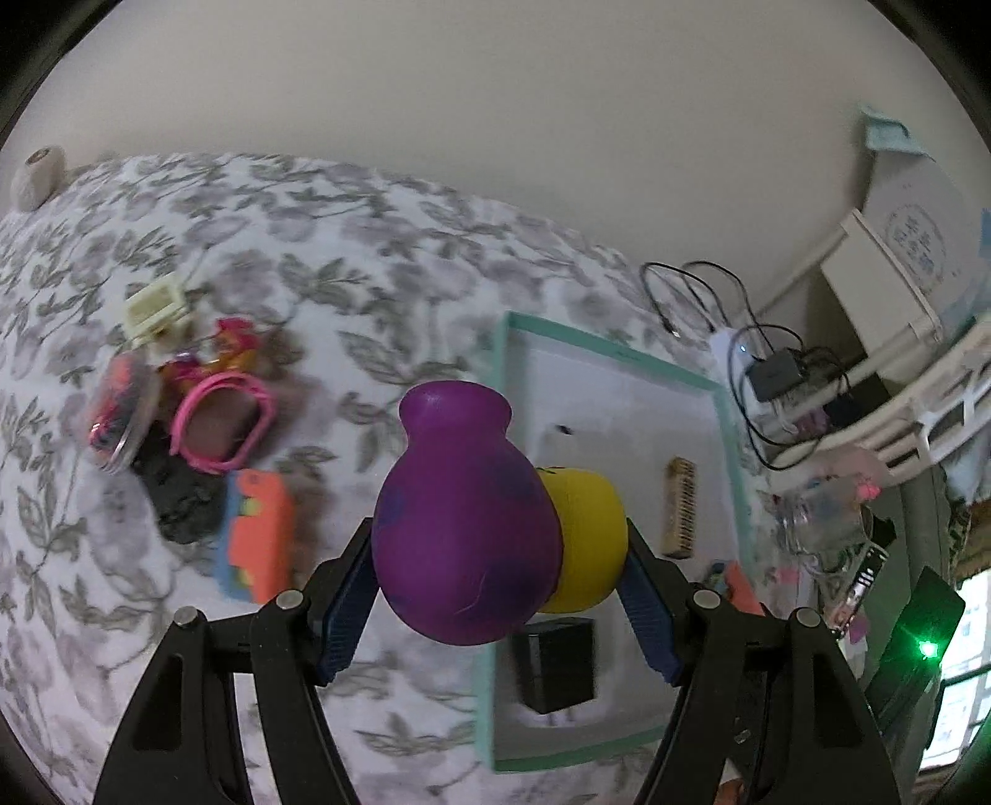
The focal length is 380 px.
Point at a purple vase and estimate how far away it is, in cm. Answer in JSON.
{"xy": [466, 529], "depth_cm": 7.7}
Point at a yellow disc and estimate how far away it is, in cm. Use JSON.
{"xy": [586, 501], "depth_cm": 10.1}
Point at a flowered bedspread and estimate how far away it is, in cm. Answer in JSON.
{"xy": [379, 283], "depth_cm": 27.3}
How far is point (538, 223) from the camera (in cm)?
38.6
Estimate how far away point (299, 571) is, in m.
0.18
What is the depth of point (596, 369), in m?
0.31
